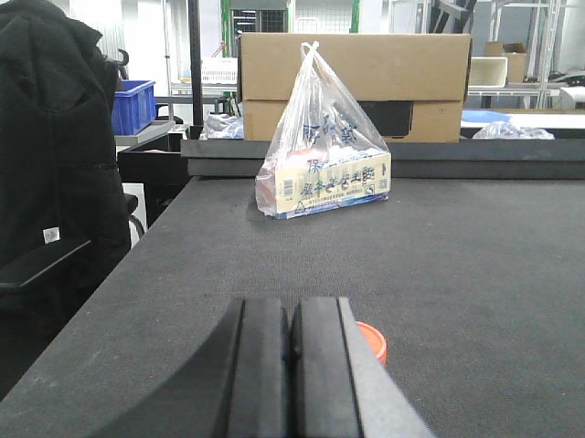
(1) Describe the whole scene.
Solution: A dark table fills most of the view, with a clear plastic bag holding a printed package near its far edge and a round orange object partly hidden by the dark gripper in front. A black garment hangs on the left. Cardboard boxes, a blue bin and shelving can be seen in the background.
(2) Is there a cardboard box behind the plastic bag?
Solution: Yes, a large brown cardboard box is behind the bag.
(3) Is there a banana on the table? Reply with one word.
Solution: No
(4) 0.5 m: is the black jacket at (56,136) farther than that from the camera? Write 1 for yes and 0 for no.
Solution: 1
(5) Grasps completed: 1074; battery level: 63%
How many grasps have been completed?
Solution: 1074 grasps have been completed.
